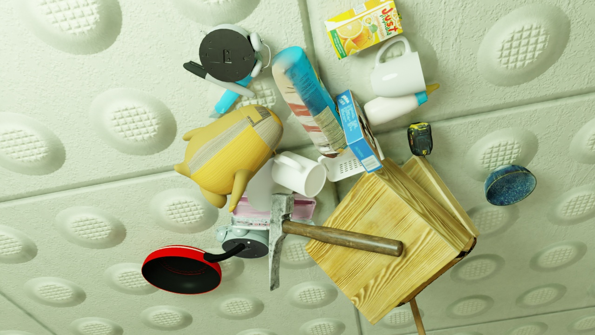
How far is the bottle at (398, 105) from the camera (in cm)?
82.6
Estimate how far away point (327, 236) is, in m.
0.862
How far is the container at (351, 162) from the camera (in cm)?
91.2
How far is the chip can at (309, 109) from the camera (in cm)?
80.7
